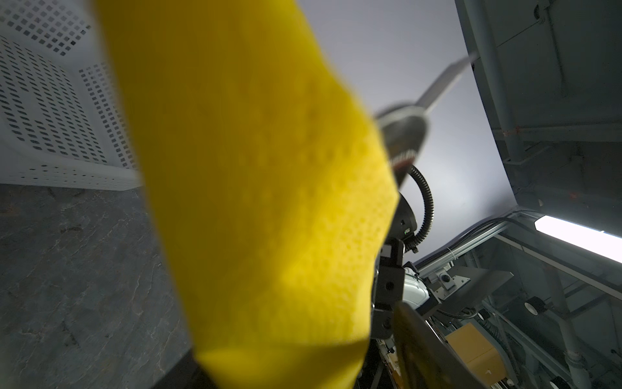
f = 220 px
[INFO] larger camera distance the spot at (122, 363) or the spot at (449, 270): the spot at (449, 270)
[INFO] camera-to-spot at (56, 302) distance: 26.0 centimetres
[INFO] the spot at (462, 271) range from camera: 78.0 centimetres
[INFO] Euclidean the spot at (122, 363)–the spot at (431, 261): 81.5 centimetres
